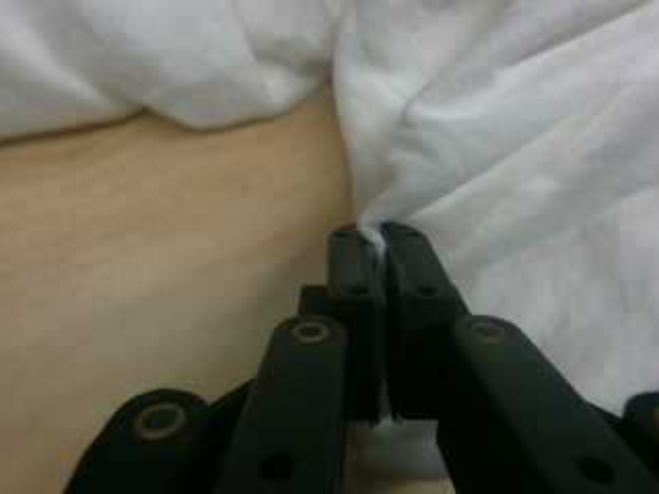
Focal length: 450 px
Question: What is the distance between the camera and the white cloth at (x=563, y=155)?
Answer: 0.134 m.

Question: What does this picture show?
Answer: A black gripper is pinching a piece of white fabric above a light wood-coloured surface.

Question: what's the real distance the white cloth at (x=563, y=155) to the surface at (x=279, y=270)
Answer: 0.092 m.

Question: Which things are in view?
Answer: Gripper, white fabric, wood-like surface

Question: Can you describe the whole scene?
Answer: A black two-fingered gripper reaches in from the bottom of the view, with its jaws closed on a fold of white fabric. The fabric is wrinkled and spreads across the top and right of the view. A light tan surface with a wood-like grain is visible on the left.

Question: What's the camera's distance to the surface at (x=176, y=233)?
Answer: 0.126 m.

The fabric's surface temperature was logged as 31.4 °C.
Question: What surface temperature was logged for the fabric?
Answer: The fabric's surface temperature was logged as 31.4 °C.

